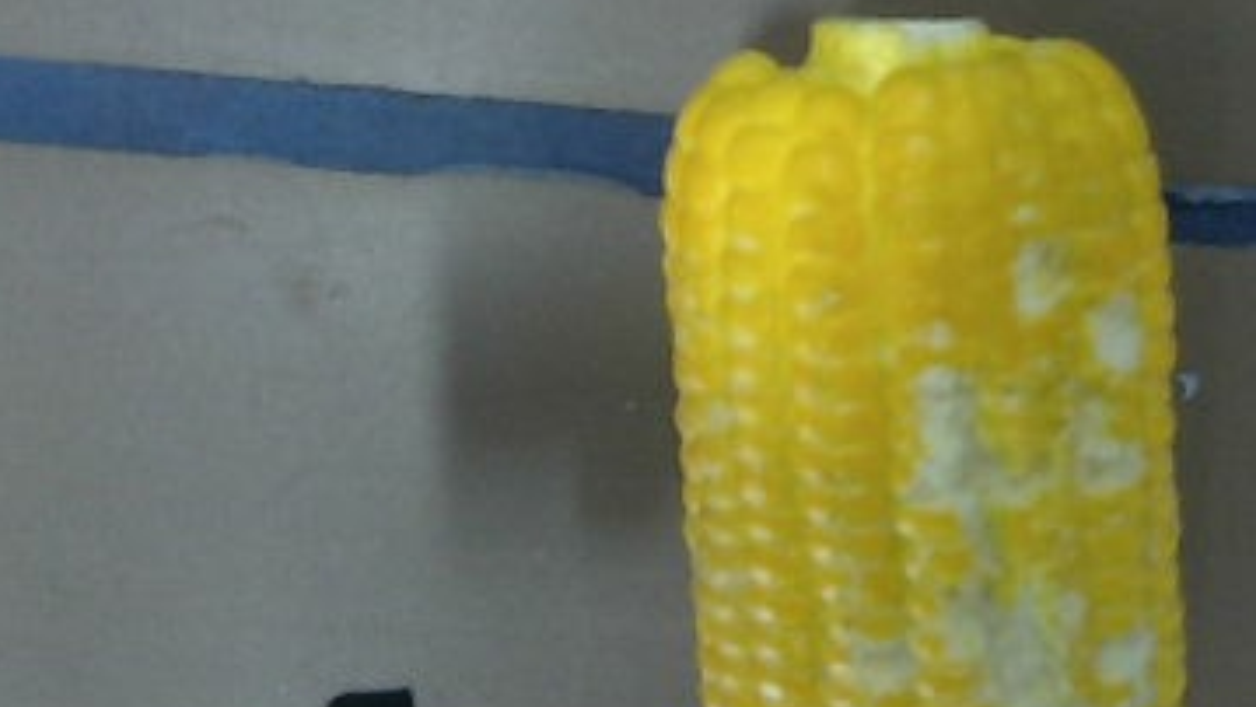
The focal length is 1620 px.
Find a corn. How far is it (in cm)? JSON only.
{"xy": [918, 267], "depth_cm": 14.9}
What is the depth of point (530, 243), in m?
0.193
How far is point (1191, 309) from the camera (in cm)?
19.6
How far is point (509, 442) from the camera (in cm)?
19.7
